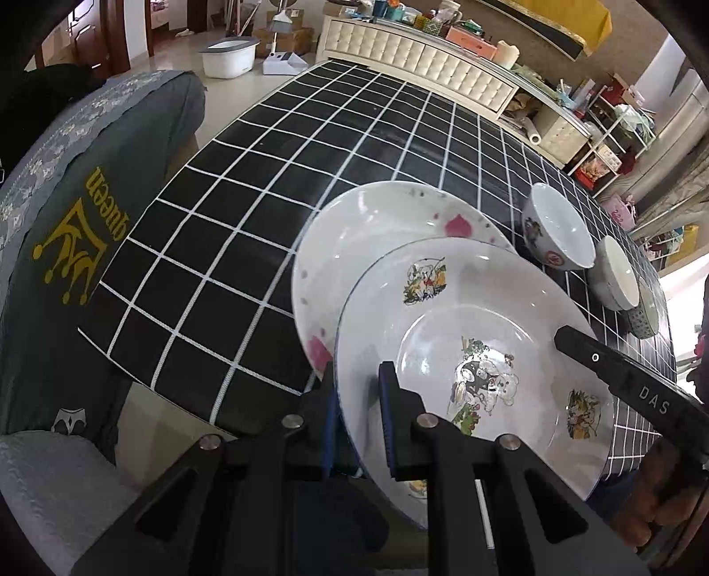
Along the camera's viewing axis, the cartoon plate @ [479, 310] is 16.7 centimeters out.
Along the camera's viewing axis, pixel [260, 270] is 19.0 centimeters out.
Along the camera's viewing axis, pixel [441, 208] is 20.5 centimeters out.
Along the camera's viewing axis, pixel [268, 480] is 5.2 centimeters out.
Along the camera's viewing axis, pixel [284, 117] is 26.8 centimeters out.
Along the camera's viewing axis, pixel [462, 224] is 20.9 centimeters out.
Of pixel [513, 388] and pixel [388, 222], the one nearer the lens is pixel [513, 388].
